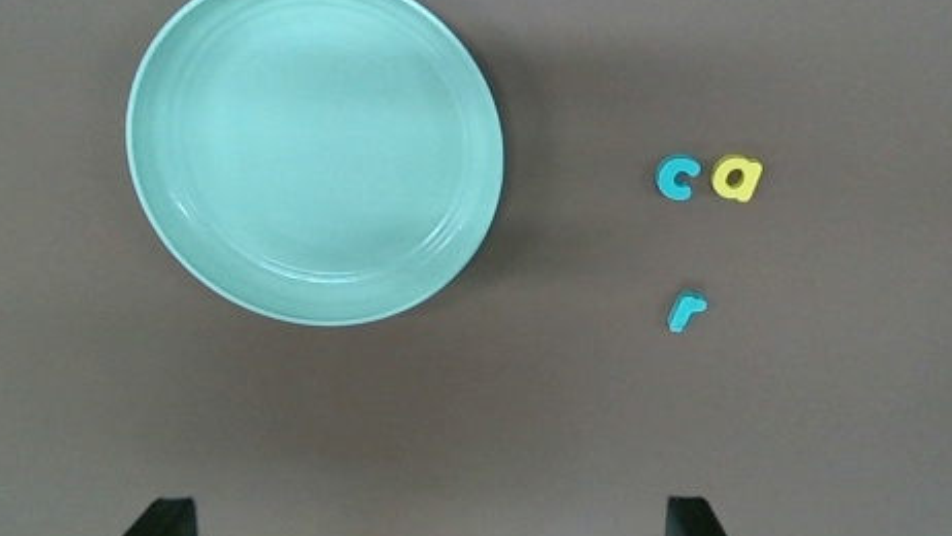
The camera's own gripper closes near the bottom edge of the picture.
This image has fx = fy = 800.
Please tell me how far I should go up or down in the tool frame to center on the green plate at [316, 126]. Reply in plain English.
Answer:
That's 8.5 centimetres up, gripper frame.
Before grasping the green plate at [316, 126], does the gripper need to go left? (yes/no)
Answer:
Yes
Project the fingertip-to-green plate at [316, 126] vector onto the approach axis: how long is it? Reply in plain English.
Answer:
Close to 27.9 centimetres.
